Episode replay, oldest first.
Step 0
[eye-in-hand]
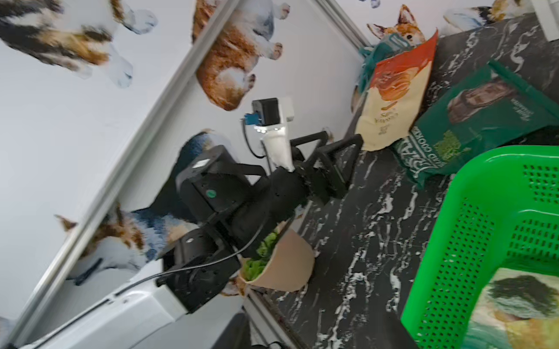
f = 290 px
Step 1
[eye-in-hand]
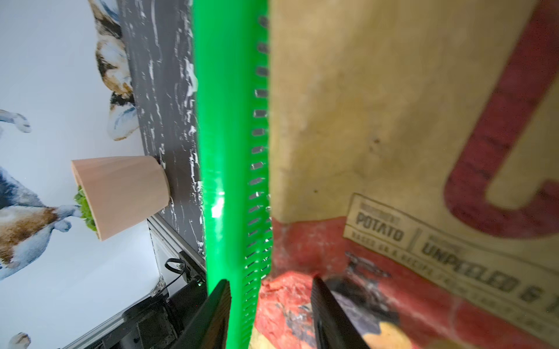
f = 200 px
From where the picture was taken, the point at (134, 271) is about sixty centimetres away.
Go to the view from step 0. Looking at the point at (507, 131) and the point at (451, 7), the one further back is the point at (451, 7).
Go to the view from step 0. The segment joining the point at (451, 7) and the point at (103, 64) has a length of seventy-six centimetres.
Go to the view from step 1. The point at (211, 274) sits eleven centimetres from the camera.
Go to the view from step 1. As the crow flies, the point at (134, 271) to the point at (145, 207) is thirty-seven centimetres.
